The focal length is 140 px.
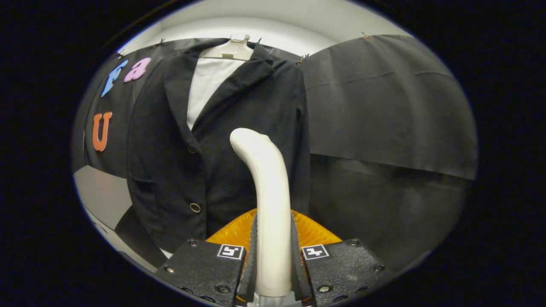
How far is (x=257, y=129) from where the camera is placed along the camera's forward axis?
0.776 feet

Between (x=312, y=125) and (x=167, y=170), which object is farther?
(x=312, y=125)

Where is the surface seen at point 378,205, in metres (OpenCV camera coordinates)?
(0.325, 0.185, 0.318)

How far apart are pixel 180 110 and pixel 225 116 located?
0.269 feet

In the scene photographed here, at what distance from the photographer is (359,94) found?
0.389m

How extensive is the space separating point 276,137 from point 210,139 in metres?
0.118

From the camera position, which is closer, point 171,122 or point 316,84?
point 171,122

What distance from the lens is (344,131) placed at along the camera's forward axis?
0.451 meters

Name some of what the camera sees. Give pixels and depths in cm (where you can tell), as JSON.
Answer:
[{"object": "steamer", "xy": [268, 204]}, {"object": "jacket", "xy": [222, 140], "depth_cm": 21.5}]

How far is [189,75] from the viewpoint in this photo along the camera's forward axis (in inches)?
7.04

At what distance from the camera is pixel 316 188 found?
1.846ft

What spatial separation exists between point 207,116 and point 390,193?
511 millimetres

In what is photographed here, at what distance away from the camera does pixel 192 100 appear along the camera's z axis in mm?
193

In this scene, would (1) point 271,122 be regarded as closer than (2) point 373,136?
Yes

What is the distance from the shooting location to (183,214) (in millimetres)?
188

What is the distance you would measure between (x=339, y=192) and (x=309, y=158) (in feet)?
0.862

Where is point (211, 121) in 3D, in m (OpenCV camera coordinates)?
(-0.109, -0.066, 0.205)

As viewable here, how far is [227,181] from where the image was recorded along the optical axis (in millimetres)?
221
